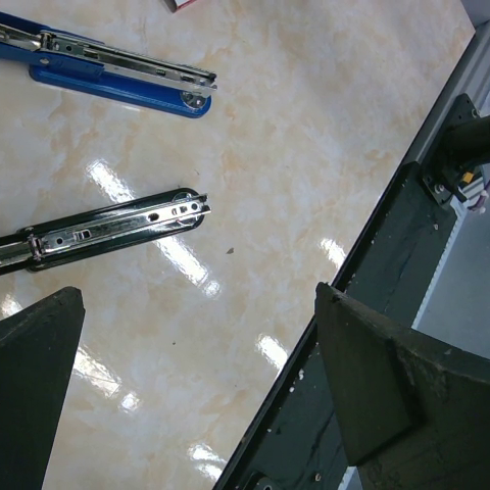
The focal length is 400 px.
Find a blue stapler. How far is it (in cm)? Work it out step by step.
Pixel: (67, 60)
Edges: (30, 75), (44, 25)
Size in pixels = √((44 − 30)² + (75 − 25)²) = 52 px
True size ≈ 3.5 cm
Distance from the camera = focal length × true size ÷ size in pixels = 400 × 3.5 ÷ 52 = 26.9 cm
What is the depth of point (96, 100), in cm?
31.3
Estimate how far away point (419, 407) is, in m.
0.08
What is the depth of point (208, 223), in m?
0.36
